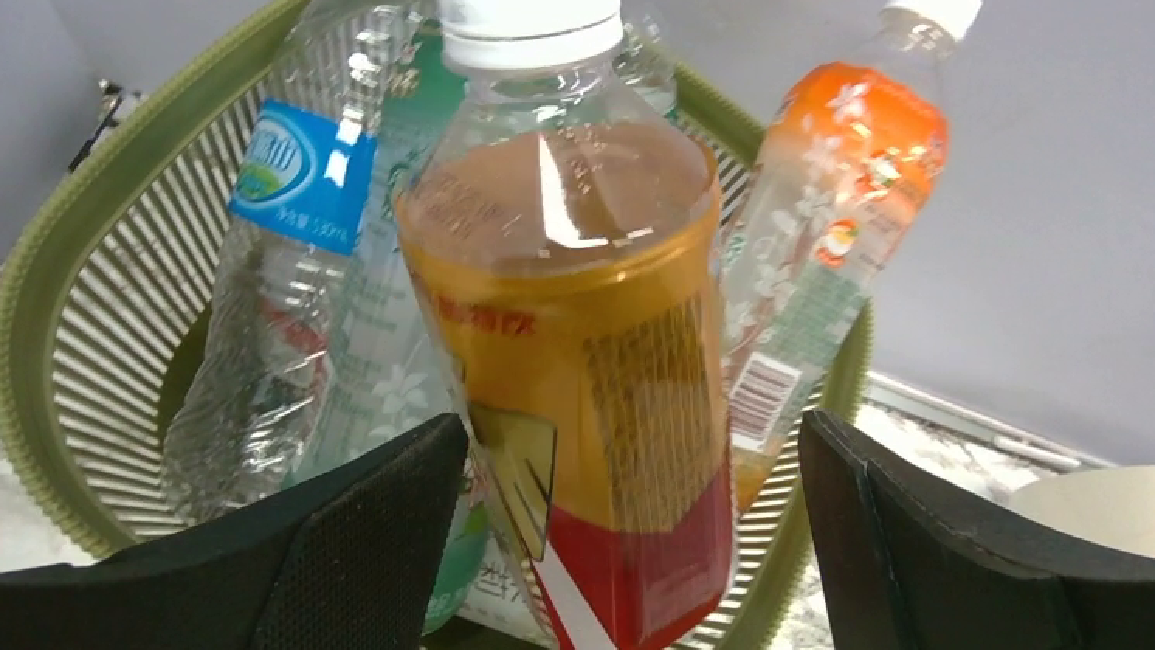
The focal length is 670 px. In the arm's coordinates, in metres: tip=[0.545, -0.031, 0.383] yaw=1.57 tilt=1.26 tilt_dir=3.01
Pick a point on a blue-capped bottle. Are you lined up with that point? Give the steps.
Blue-capped bottle: at (244, 422)
Where the gripper would land if it went straight down: (630, 425)
Error right in the picture ~ -0.092 m
Error up in the picture ~ 0.016 m
Picture right, in the arm's axes = (cos(yaw), sin(yaw)) = (cos(1.57), sin(1.57)) = (0.001, 1.000)
Picture up, in the arm's axes = (-sin(yaw), cos(yaw)) = (-1.000, 0.001)
Move = error right * picture right + error up * picture up = -0.092 * (0.001, 1.000) + 0.016 * (-1.000, 0.001) = (-0.016, -0.092) m
Goal = tip + move = (0.545, -0.031) + (-0.016, -0.092) = (0.529, -0.123) m
Distance to move = sqrt((-0.016)**2 + (-0.092)**2) = 0.093 m
Lined up (within 0.02 m)? 0.093 >= 0.02, so no
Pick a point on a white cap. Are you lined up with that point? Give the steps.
White cap: at (527, 11)
Where the gripper would land if it went straight down: (630, 425)
Error right in the picture ~ -0.038 m
Error up in the picture ~ 0.057 m
Picture right, in the arm's axes = (cos(yaw), sin(yaw)) = (cos(1.57), sin(1.57)) = (0.001, 1.000)
Picture up, in the arm's axes = (-sin(yaw), cos(yaw)) = (-1.000, 0.001)
Move = error right * picture right + error up * picture up = -0.038 * (0.001, 1.000) + 0.057 * (-1.000, 0.001) = (-0.057, -0.038) m
Goal = tip + move = (0.545, -0.031) + (-0.057, -0.038) = (0.488, -0.069) m
Distance to move = sqrt((-0.057)**2 + (-0.038)**2) = 0.069 m
Lined up (within 0.02 m)? 0.069 >= 0.02, so no
